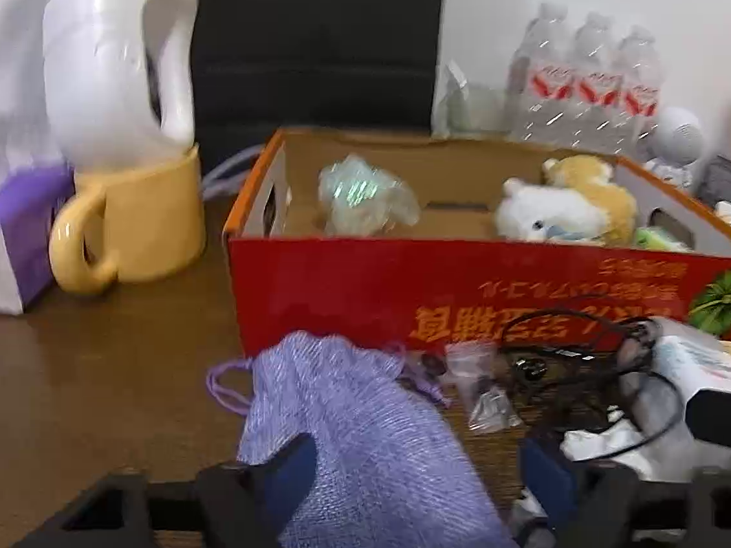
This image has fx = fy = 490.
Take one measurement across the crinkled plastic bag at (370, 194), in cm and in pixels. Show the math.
Actual size ≈ 6.8 cm
Edges: (319, 202), (410, 188)
Apparent size = √((410 − 319)² + (202 − 188)²) = 92 px
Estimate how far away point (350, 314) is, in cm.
22.8
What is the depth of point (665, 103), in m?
0.567
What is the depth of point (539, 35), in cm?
48.7
